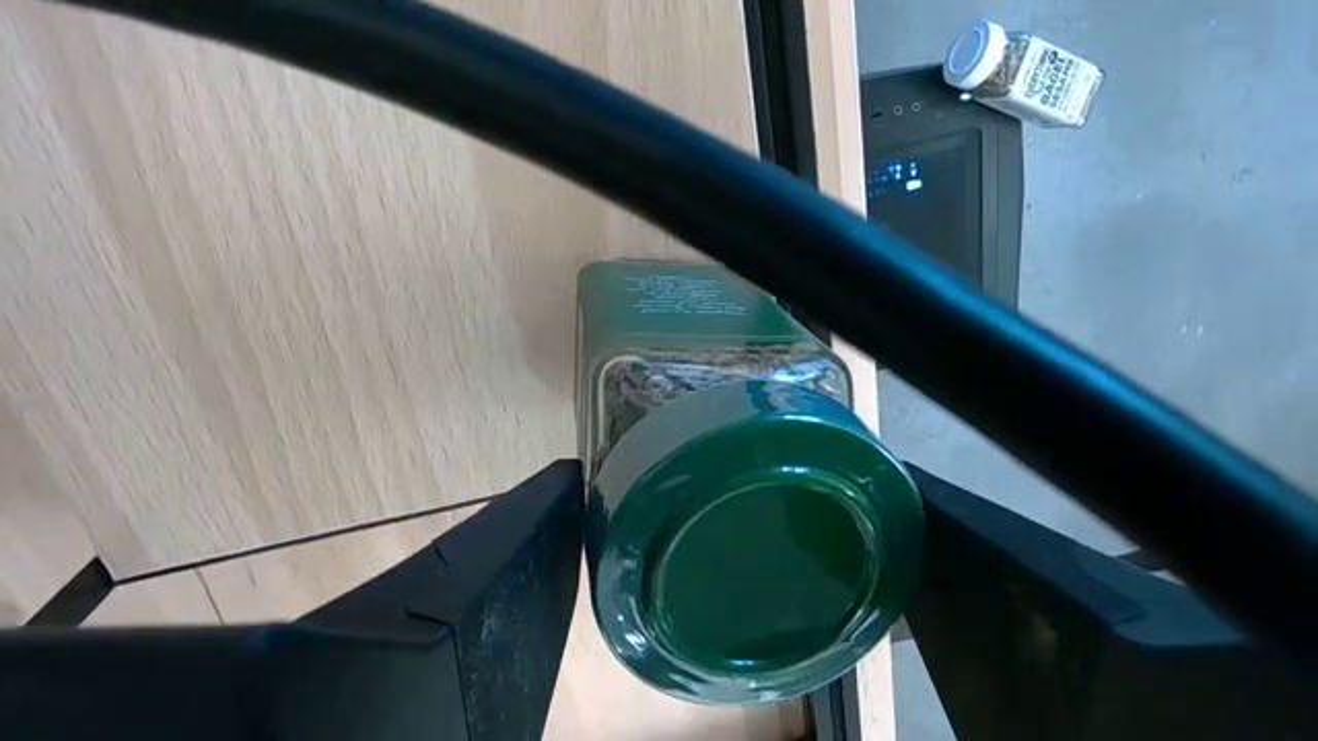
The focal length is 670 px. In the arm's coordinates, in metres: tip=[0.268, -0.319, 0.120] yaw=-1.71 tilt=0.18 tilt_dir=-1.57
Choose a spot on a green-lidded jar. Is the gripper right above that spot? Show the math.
Green-lidded jar: pixel (746, 540)
Going straight down, the gripper lands at: (731, 487)
Offset right in the picture ≈ -0.005 m (measured in the arm's xy plane; from this camera angle, the point appears right of the landing spot)
Offset up in the picture ≈ 0.006 m (measured in the arm's xy plane; from this camera angle, the point appears below the landing spot)
Picture right, in the arm's axes = (cos(yaw), sin(yaw)) = (cos(-1.71), sin(-1.71)) = (-0.139, -0.990)
Picture up, in the arm's axes = (-sin(yaw), cos(yaw)) = (0.990, -0.139)
Move = offset right × picture right + offset up × picture up = -0.005 × (-0.139, -0.990) + 0.006 × (0.990, -0.139) = (0.007, 0.004) m
New position = tip + move = (0.268, -0.319) + (0.007, 0.004) = (0.275, -0.315) m
Length of the move = √(0.007² + 0.004²) = 0.008 m
Lined up (within 0.02 m)? 0.008 < 0.02, so yes
